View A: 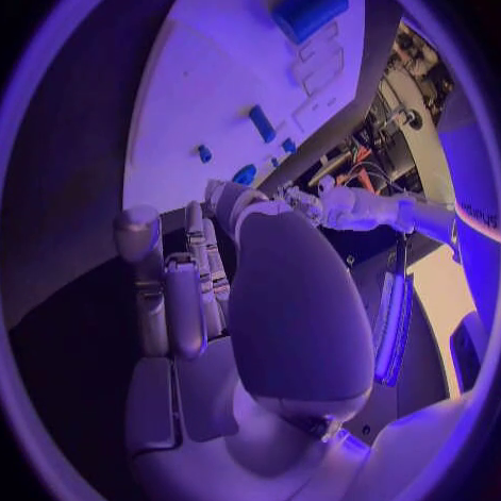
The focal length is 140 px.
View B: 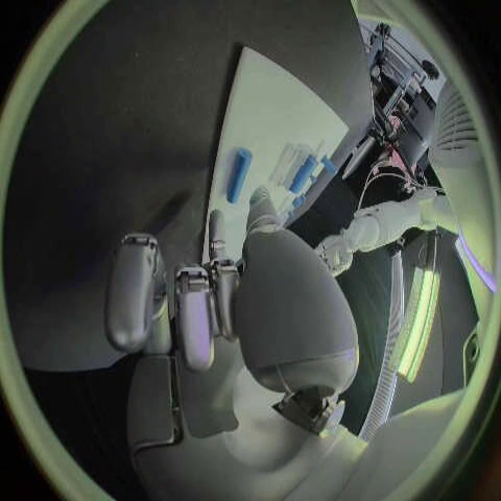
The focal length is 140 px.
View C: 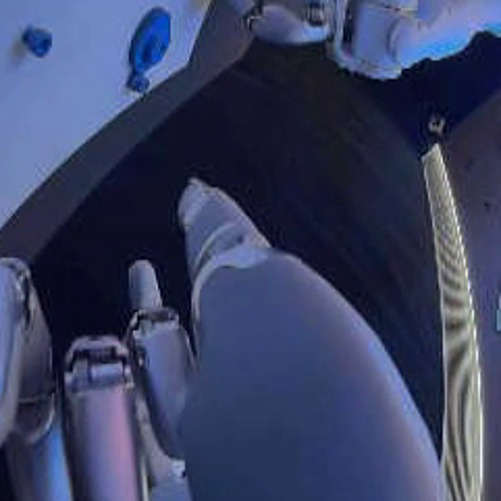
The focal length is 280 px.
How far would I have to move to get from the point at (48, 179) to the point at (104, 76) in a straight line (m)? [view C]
0.105 m

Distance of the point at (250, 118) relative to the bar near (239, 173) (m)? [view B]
0.042 m

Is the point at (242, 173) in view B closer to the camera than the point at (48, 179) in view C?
Yes

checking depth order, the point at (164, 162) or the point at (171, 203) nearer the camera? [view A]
The point at (164, 162)

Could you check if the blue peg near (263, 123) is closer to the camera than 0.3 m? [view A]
Yes

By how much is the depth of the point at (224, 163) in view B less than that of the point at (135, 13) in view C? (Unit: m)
0.103 m

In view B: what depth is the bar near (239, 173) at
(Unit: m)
0.123 m

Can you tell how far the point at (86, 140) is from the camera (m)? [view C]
0.277 m

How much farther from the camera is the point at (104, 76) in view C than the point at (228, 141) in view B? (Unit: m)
0.136 m

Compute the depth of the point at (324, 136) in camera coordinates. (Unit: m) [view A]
0.383 m

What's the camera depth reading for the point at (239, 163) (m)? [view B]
0.117 m

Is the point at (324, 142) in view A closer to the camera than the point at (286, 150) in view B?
No

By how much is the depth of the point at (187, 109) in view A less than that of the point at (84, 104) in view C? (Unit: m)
0.135 m

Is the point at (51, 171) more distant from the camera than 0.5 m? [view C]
No

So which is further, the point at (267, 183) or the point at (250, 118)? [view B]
The point at (267, 183)

